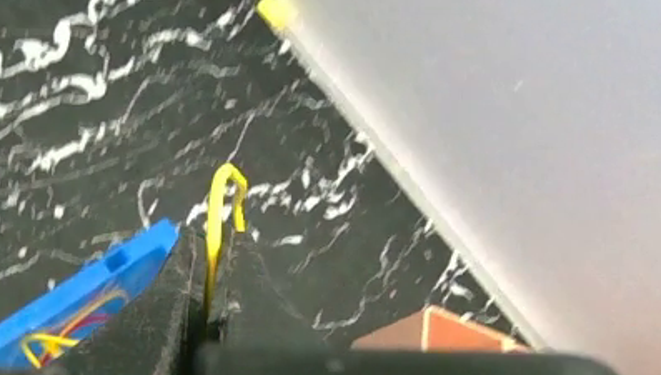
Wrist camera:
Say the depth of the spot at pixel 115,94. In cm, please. 51.0
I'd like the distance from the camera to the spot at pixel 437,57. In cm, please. 57.3
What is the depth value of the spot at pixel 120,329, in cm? 8.9
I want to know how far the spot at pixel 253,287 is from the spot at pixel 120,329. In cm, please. 2.3
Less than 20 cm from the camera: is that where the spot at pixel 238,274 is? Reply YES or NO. YES
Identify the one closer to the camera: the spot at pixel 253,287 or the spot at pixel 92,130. spot at pixel 253,287
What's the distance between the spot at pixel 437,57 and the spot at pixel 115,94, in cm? 24.9
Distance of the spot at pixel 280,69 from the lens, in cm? 60.1
